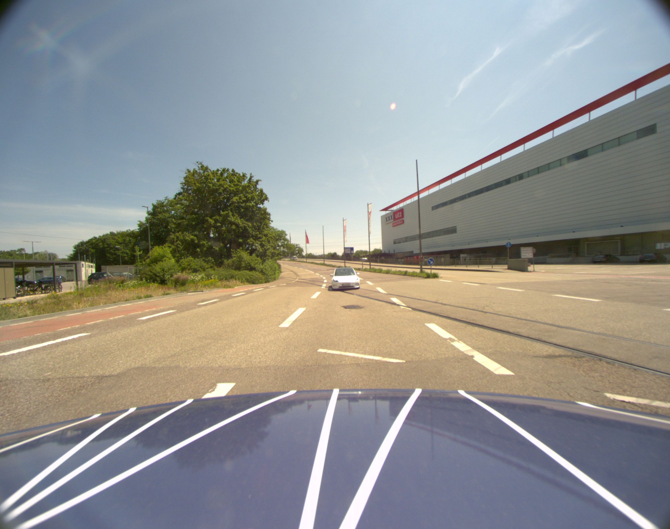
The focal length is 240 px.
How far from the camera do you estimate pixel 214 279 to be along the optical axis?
21.9 meters

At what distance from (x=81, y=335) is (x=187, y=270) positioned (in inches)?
691

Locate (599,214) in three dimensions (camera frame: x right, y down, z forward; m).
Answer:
(50.45, -9.46, 46.27)

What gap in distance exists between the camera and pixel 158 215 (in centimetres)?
4388

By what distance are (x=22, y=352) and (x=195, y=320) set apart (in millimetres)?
3452

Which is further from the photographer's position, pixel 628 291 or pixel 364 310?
pixel 628 291

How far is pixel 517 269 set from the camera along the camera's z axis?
86.1 ft

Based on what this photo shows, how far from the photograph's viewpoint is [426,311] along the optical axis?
8.09 meters

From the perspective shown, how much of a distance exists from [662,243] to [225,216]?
61450 millimetres

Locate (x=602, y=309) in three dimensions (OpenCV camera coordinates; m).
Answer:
(7.81, 1.33, 7.05)

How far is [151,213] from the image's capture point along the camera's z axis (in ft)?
148

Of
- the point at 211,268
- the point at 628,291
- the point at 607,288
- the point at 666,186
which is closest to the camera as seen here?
the point at 628,291

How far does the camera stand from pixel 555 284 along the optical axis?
13.3 m

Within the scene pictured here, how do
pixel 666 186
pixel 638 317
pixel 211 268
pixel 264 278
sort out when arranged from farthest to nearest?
1. pixel 666 186
2. pixel 264 278
3. pixel 211 268
4. pixel 638 317

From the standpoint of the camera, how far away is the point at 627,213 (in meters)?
42.6

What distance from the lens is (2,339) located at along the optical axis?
627cm

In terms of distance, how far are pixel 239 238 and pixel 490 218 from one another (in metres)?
68.5

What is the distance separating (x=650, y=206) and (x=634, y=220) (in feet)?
8.74

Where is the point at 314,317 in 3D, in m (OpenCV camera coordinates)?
(-0.70, 1.78, 8.12)

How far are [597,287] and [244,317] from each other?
620 inches

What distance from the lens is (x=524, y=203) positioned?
59.9 meters

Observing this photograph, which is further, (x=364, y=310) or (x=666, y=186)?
(x=666, y=186)

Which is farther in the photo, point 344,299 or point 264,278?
point 264,278
